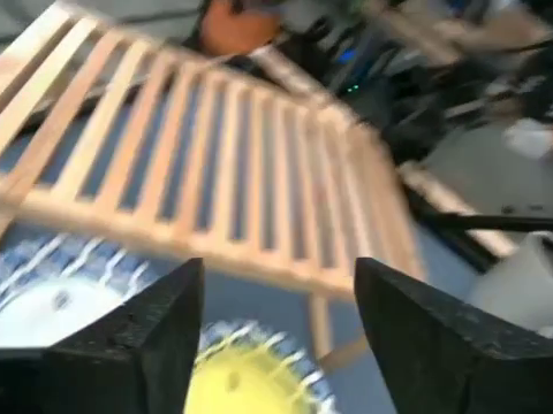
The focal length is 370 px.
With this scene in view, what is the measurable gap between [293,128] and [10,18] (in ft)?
6.871

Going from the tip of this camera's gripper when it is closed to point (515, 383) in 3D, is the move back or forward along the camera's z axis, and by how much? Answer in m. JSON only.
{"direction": "back", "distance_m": 0.056}

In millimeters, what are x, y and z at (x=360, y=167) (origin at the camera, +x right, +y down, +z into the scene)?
(87, -42, 402)

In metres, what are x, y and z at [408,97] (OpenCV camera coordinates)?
(0.189, -0.159, 0.555)

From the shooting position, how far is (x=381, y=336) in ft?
0.301

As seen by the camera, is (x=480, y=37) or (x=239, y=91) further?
(x=480, y=37)

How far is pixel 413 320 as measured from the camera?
0.257 ft

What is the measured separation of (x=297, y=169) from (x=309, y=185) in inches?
0.84

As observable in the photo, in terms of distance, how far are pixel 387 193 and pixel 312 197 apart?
0.321 feet

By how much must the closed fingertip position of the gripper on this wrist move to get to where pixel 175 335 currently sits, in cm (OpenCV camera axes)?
(-2.2, 0.6, -3.5)

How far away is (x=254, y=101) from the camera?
0.401 meters

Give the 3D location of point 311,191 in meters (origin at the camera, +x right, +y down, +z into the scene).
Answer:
(0.031, -0.014, 0.344)

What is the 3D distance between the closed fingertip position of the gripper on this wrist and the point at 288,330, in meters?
0.360

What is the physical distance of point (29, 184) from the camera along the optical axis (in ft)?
0.730

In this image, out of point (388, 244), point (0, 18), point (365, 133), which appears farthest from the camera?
point (0, 18)

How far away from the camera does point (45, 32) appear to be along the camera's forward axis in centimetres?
31.0

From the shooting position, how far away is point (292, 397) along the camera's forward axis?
38.0 centimetres

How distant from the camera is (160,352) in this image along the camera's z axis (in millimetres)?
66

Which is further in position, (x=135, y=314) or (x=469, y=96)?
(x=469, y=96)

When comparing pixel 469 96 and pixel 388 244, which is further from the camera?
pixel 469 96

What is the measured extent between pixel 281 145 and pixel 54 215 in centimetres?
21.7

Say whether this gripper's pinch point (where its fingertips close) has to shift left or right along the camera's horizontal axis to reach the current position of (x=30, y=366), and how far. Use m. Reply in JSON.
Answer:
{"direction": "left", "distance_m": 0.024}

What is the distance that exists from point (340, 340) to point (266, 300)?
10.6 centimetres

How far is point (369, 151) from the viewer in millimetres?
430

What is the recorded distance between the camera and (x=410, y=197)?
2.415ft

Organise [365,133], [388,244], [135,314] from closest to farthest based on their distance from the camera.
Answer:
1. [135,314]
2. [388,244]
3. [365,133]

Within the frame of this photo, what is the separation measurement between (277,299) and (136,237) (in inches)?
10.32
